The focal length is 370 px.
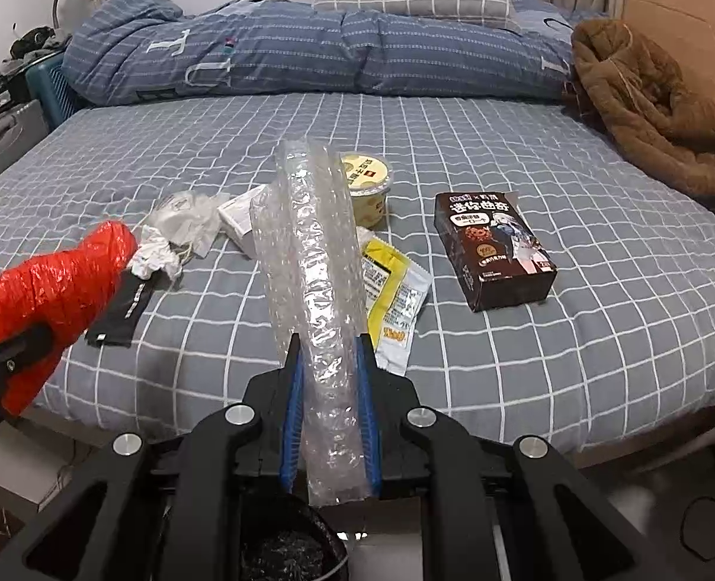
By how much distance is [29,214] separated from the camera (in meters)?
0.46

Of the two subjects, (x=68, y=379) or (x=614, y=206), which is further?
(x=614, y=206)

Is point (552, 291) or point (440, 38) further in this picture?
point (440, 38)

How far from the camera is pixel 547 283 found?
334mm

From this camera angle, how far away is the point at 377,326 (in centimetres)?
31.5

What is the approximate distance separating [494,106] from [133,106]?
3.497 ft

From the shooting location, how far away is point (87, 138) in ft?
2.33

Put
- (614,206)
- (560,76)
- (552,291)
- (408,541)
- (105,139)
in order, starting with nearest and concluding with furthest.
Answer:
(552,291)
(614,206)
(408,541)
(105,139)
(560,76)

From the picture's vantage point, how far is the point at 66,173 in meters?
0.57

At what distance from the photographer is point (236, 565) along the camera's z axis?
0.148 ft

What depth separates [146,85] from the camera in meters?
0.82

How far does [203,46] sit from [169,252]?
0.74 meters

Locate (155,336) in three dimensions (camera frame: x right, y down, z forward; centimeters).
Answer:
(-19.3, 4.8, 31.2)

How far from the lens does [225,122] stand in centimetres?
72.6

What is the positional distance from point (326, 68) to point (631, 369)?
2.876 ft

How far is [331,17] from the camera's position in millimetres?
741

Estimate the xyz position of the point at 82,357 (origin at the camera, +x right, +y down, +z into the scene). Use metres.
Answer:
(-0.279, 0.077, 0.293)

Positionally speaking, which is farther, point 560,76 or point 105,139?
point 560,76

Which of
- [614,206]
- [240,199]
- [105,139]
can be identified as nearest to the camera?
[240,199]

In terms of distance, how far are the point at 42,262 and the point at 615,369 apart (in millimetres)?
462

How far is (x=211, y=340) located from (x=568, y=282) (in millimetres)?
382

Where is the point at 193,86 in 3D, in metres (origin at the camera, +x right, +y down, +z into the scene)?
(-0.458, -0.569, 0.833)

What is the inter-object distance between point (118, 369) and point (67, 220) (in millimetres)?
343
